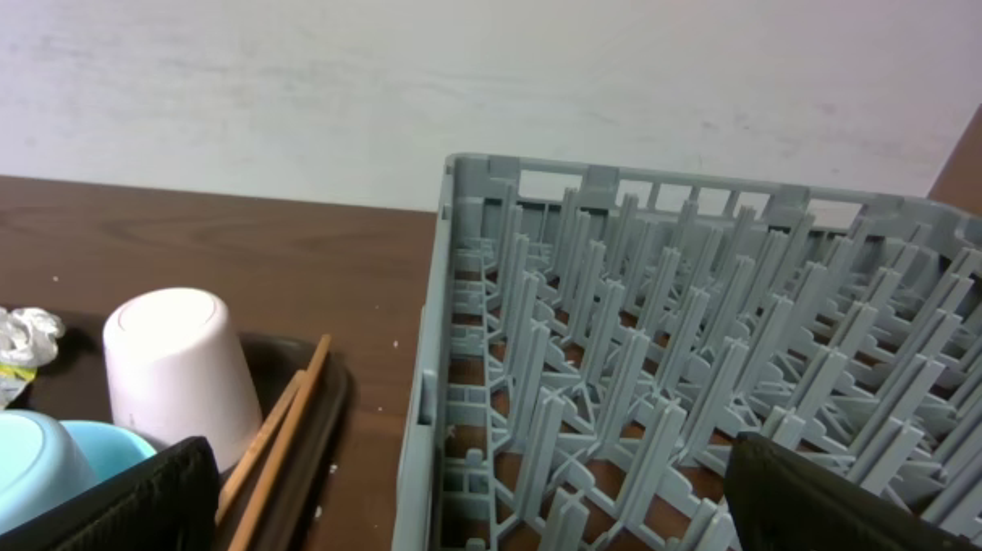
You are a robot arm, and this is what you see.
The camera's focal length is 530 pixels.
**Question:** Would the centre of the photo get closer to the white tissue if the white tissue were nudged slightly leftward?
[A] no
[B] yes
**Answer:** [A]

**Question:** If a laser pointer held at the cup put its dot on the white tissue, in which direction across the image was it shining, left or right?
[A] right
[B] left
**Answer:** [B]

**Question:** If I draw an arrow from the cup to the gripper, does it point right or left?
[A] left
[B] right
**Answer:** [B]

